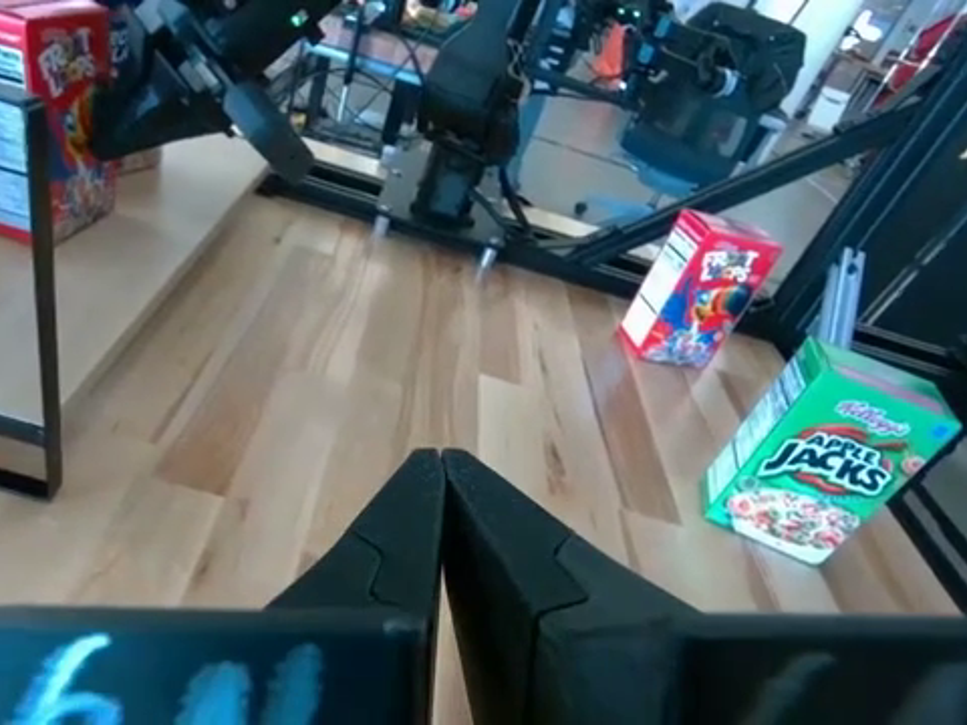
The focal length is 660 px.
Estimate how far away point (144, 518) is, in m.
0.30
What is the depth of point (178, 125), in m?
0.38
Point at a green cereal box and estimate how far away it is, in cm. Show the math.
Pixel: (851, 423)
Endpoints: (762, 543), (896, 369)
Apparent size = √((896 − 762)² + (543 − 369)²) = 220 px
Actual size ≈ 12.6 cm
Depth = focal length × actual size ÷ apparent size = 660 × 12.6 ÷ 220 = 37.8 cm
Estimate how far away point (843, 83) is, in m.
3.85
